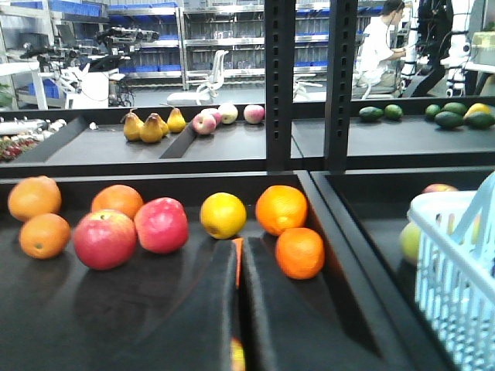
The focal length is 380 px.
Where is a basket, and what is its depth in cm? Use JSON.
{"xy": [454, 295], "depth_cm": 41.1}
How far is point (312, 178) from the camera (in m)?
0.816
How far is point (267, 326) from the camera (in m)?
0.069
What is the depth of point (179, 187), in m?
0.838
